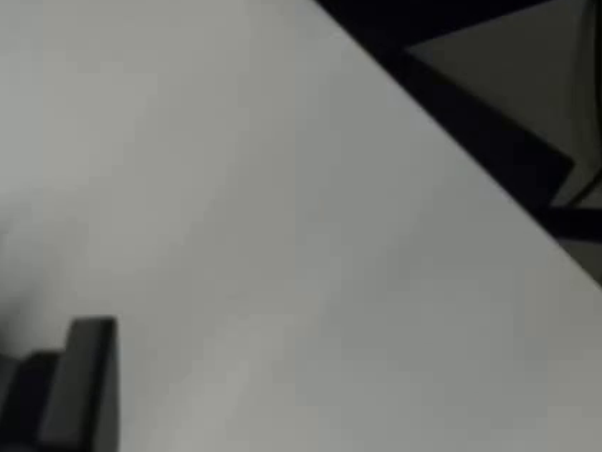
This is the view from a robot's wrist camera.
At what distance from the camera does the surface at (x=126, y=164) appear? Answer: Approximately 38.8 centimeters
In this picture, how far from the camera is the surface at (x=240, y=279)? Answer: Approximately 39.8 centimeters
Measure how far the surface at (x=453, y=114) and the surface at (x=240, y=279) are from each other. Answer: Approximately 74.6 centimeters
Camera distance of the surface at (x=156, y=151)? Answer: Approximately 39.0 centimeters
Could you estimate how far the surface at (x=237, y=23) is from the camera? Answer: Approximately 39.0 centimeters
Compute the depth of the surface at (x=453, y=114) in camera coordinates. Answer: Approximately 111.0 centimeters
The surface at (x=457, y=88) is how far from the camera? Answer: Approximately 110.8 centimeters
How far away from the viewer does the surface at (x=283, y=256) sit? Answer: Approximately 40.0 centimeters
